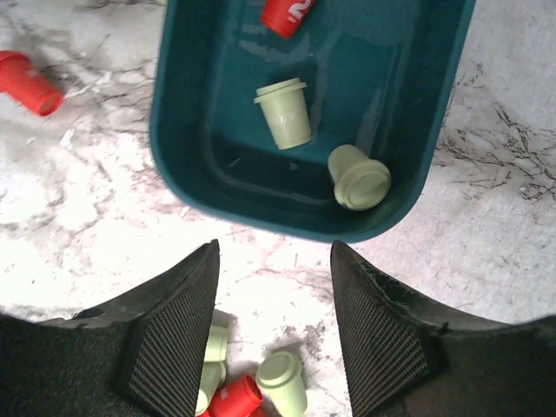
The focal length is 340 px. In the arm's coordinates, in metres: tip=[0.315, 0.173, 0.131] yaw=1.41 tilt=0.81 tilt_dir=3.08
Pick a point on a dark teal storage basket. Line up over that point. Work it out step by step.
Dark teal storage basket: at (377, 60)
Spot straight below the gripper: (279, 235)
Gap right in the image ≈ 0.064 m
Gap up in the image ≈ 0.119 m
Image right, in the arm's axes = (cos(yaw), sin(yaw)) = (cos(1.41), sin(1.41)) = (0.160, 0.987)
Image up, in the arm's axes = (-sin(yaw), cos(yaw)) = (-0.987, 0.160)
Move = gap right × image right + gap up × image up = 0.064 × (0.160, 0.987) + 0.119 × (-0.987, 0.160) = (-0.107, 0.082) m
New position = tip + move = (0.315, 0.173) + (-0.107, 0.082) = (0.208, 0.255) m
Length of the move = √((-0.107)² + 0.082²) = 0.135 m
Lined up before moving (within 0.02 m)? 0.135 ≥ 0.02, so no
